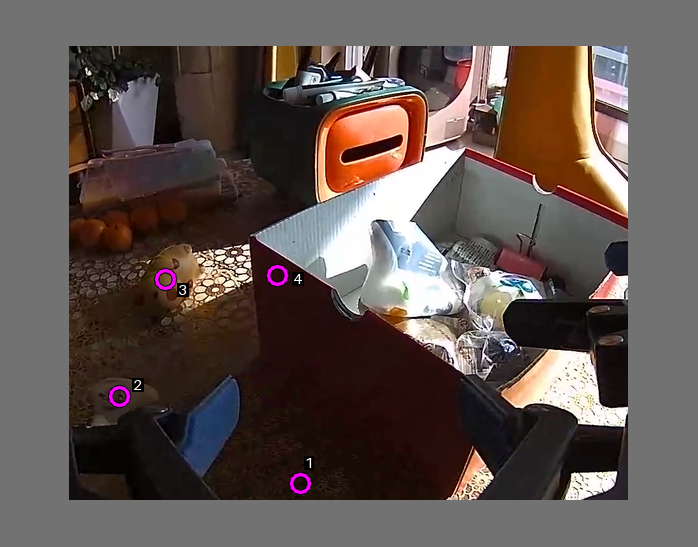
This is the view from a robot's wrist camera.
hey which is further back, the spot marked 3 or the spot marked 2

the spot marked 3

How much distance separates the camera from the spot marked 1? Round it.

30 cm

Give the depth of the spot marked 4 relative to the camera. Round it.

33 cm

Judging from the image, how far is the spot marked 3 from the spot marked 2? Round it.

13 cm

